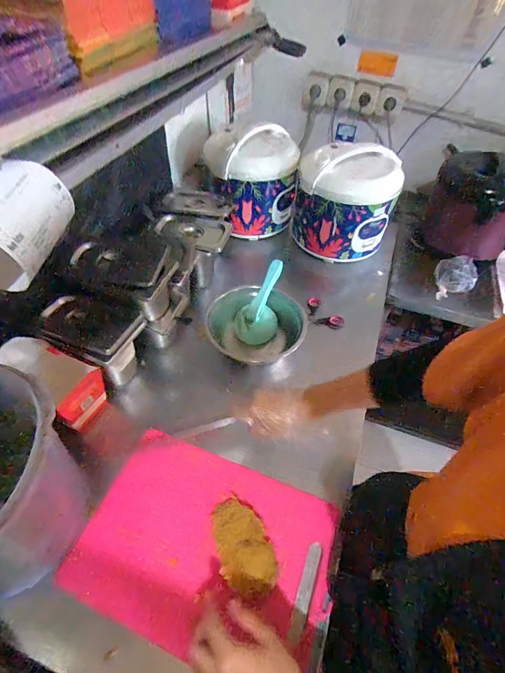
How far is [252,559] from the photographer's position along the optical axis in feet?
1.545

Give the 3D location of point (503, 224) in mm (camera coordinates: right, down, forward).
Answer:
(790, -353, 1079)

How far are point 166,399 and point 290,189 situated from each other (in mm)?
626

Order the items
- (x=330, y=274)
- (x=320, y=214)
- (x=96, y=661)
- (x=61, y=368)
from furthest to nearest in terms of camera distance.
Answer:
(x=330, y=274), (x=320, y=214), (x=61, y=368), (x=96, y=661)

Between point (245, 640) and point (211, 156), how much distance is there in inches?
38.10

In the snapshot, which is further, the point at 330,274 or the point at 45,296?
the point at 330,274

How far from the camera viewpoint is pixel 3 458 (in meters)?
0.423

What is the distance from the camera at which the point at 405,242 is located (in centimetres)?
104.5

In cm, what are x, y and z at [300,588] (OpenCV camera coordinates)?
(6.7, 35.2, 47.9)

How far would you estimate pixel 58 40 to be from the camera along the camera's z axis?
31.2 centimetres

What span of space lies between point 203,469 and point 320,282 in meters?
0.636

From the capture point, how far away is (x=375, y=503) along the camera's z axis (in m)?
0.521

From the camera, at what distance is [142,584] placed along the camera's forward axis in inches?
18.88

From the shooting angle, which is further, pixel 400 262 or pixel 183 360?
pixel 400 262

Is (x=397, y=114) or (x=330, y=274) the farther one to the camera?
(x=397, y=114)

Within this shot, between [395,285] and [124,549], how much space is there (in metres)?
0.935

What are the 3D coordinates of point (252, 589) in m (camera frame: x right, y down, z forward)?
(0.000, 0.335, 0.453)

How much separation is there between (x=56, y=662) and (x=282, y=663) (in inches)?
12.07

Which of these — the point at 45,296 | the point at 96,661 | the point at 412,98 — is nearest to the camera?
the point at 96,661

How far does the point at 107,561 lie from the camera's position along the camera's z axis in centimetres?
48.9

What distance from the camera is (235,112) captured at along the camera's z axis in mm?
1159

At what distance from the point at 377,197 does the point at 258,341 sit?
1.593ft

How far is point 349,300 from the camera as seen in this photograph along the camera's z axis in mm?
1029
